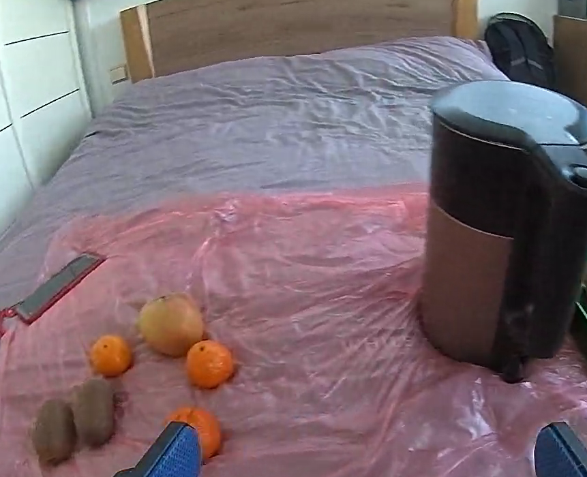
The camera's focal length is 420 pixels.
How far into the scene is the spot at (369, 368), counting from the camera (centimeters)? Roughly 35.3 centimeters.
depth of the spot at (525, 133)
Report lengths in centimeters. Roughly 22.5 centimeters.
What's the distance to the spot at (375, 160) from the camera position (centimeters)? It's 75.5 centimeters away.
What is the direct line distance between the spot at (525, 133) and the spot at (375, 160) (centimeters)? 53.6 centimeters or so.
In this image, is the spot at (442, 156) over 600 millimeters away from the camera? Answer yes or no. no
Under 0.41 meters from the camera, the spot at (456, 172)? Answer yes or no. yes
